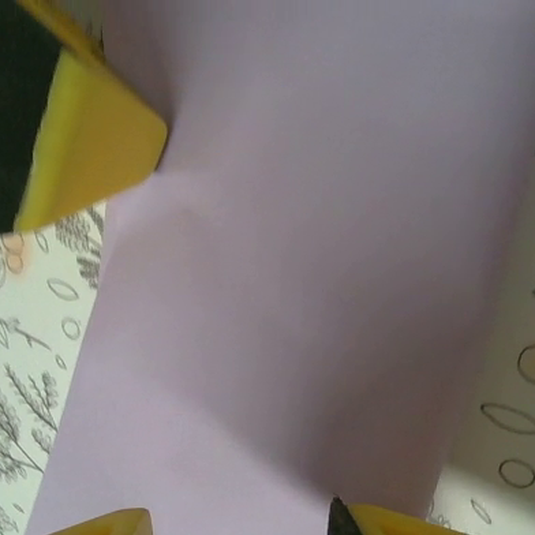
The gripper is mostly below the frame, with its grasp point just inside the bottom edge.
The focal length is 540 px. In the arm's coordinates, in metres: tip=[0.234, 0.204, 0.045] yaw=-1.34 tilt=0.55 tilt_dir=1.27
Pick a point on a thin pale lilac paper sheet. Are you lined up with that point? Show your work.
Thin pale lilac paper sheet: at (281, 354)
Where the gripper would land: (309, 462)
Offset right in the image ≈ -0.006 m
Offset up in the image ≈ 0.025 m
Image right, in the arm's axes = (cos(yaw), sin(yaw)) = (cos(-1.34), sin(-1.34)) = (0.229, -0.973)
Image up, in the arm's axes = (-sin(yaw), cos(yaw)) = (0.973, 0.229)
Move = offset right × image right + offset up × image up = -0.006 × (0.229, -0.973) + 0.025 × (0.973, 0.229) = (0.023, 0.012) m
Target = tip + move = (0.234, 0.204) + (0.023, 0.012) = (0.257, 0.216) m
Length of the move = √(0.023² + 0.012²) = 0.026 m
Lined up (within 0.02 m)? 0.026 ≥ 0.02, so no
